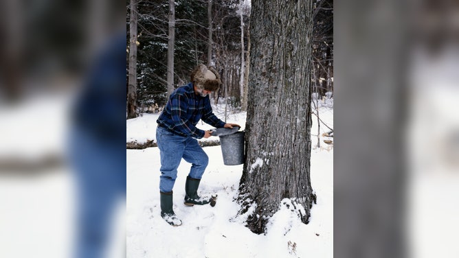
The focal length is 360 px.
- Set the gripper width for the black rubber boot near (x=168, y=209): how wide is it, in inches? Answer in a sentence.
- In reality, the black rubber boot near (x=168, y=209) is 4.7 in wide.
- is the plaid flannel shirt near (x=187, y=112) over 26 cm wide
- Yes
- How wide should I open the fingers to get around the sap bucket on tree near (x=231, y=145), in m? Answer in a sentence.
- Edge to edge, the sap bucket on tree near (x=231, y=145) spans 0.234 m.
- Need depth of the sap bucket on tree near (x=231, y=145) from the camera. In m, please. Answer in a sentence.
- Seen from the camera, the sap bucket on tree near (x=231, y=145) lies at a depth of 3.650 m.
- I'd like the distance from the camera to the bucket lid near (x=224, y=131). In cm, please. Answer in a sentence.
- From the viewpoint of this photo, the bucket lid near (x=224, y=131) is 371.9 cm away.
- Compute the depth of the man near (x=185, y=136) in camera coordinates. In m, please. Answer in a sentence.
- Looking through the camera, the man near (x=185, y=136) is about 3.832 m away.
